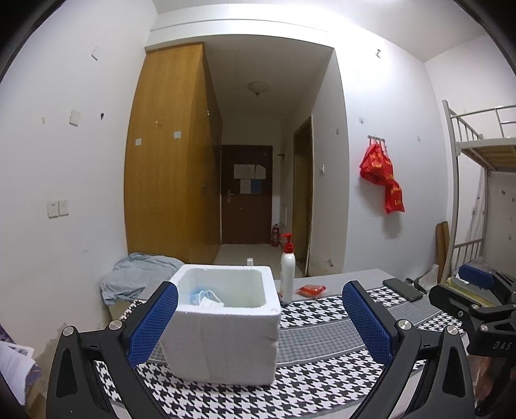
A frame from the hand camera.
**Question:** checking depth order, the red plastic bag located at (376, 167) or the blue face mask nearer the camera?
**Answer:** blue face mask

